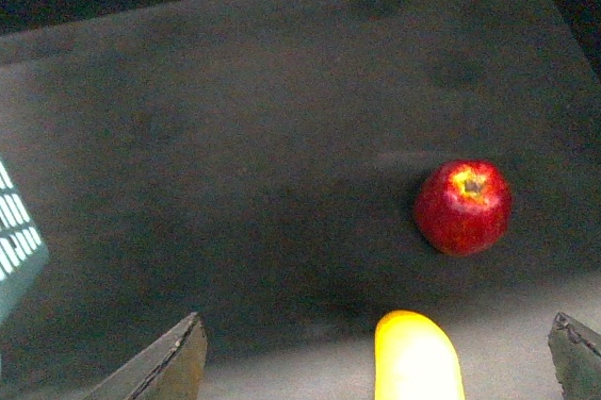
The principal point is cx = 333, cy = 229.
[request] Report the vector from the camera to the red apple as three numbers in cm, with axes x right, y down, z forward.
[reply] [9.4, -1.7, 30.5]
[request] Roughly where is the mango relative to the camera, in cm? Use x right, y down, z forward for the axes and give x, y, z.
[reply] [5.7, 10.8, 27.5]
